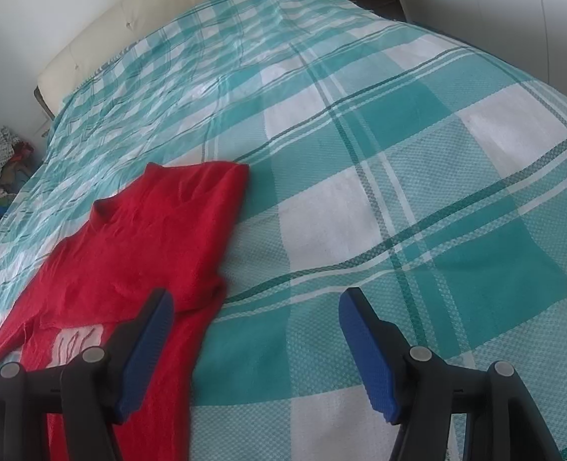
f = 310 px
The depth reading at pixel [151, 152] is 49.0cm.
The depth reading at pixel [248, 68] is 54.8cm.
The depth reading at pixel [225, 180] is 29.5cm.
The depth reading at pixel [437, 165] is 20.0cm.
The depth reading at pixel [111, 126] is 94.3cm.
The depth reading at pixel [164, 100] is 78.7cm.
